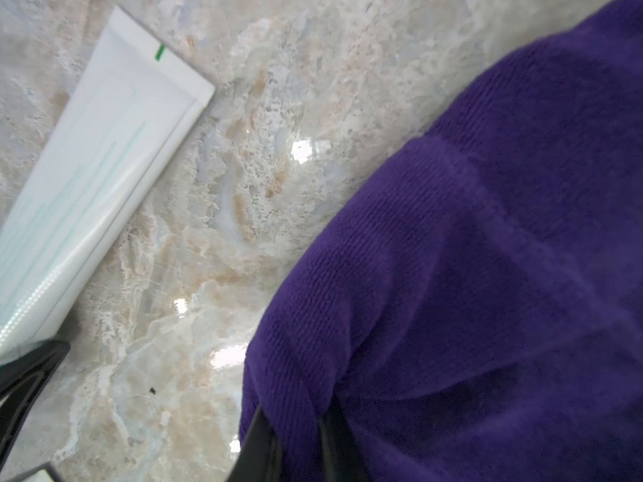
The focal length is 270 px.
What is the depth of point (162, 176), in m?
0.12
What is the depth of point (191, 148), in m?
0.12
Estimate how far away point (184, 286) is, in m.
0.13
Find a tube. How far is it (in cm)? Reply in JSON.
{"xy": [140, 98], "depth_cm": 11.3}
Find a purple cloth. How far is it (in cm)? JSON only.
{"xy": [561, 184], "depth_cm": 8.4}
